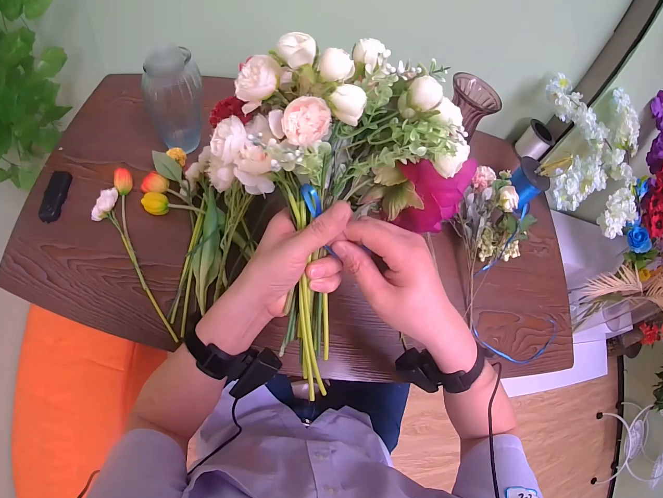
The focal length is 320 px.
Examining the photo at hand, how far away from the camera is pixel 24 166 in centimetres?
47.6

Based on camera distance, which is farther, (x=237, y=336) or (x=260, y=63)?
(x=237, y=336)

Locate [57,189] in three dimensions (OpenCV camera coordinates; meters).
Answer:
(-0.510, -0.099, 0.427)

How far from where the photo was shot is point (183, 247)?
45.5 cm

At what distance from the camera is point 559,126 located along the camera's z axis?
70.5 cm

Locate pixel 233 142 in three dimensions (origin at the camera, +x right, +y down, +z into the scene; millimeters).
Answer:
(-71, -78, 218)

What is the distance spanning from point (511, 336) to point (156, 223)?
657mm

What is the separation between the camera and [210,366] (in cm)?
30.0

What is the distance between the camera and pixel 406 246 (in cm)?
26.5

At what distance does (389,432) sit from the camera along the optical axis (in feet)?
1.842

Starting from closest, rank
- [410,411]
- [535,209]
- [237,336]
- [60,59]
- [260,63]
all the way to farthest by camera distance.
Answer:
[260,63], [237,336], [60,59], [535,209], [410,411]

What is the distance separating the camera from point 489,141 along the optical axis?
77.7 cm

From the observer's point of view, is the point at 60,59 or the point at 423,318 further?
the point at 60,59

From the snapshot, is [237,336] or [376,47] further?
[237,336]

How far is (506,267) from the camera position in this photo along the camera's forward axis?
56.6cm

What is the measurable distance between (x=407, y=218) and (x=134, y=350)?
0.761 m

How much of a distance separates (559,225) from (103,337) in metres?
1.406

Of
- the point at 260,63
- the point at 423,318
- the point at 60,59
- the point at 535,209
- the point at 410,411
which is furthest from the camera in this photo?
the point at 410,411

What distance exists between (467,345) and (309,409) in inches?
13.56

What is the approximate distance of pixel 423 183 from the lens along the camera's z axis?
29.4 cm

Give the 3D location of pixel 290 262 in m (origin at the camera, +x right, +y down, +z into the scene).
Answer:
(-0.037, 0.012, 0.286)

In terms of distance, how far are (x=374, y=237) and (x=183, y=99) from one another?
35.8cm

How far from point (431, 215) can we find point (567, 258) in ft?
2.882
